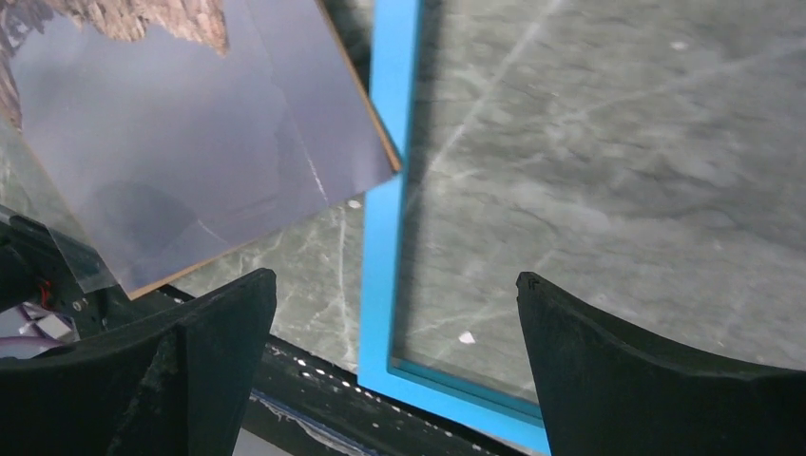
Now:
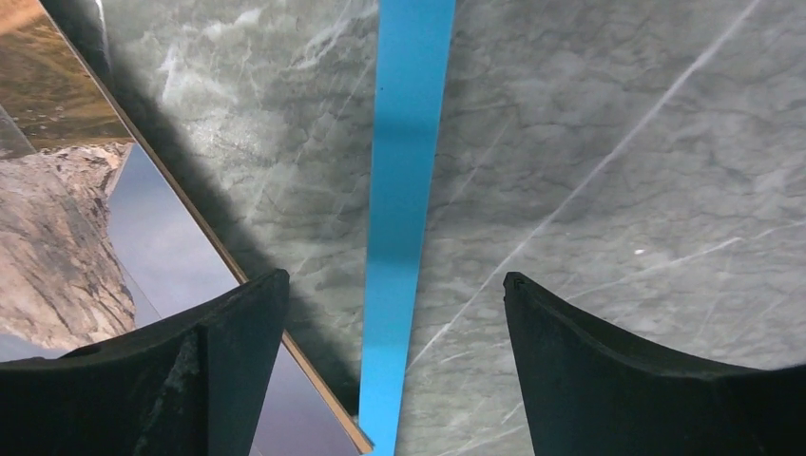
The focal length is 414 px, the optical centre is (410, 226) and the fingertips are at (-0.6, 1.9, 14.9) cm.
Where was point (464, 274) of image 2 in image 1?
[477, 60]
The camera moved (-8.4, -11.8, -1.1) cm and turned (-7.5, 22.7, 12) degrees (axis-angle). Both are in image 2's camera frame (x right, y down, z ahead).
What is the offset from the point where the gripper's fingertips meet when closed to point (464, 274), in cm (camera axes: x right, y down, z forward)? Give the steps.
Match in image 1: (477, 60)
Lens distortion: small
With the camera's turn undone = (477, 60) rotated by (7.5, -22.7, -12) degrees = (264, -7)
Disparity in y = -7 - 274 = -281 px
Pixels from centre = -7 - 226 = -233 px
Depth = (focal length · move down - pixels from centre · move ahead) / disparity = (414 · (-11.8) - (-233) · (-1.1)) / (-281) = (-4885.2 - 256.3) / (-281) = -5141.5 / (-281) = 18.3 cm
Right of the camera = (x - centre x) · depth / focal length = (464 - 410) · 18.3 / 414 = 2.4 cm
Down from the camera = (y - centre y) · depth / focal length = (274 - 226) · 18.3 / 414 = 2.1 cm
Offset = (right, down, depth) - fingertips = (2.4, 2.1, 18.3) - (-0.6, 1.9, 14.9) = (3.0, 0.2, 3.4) cm
Would the fingertips close on that exact spot? no
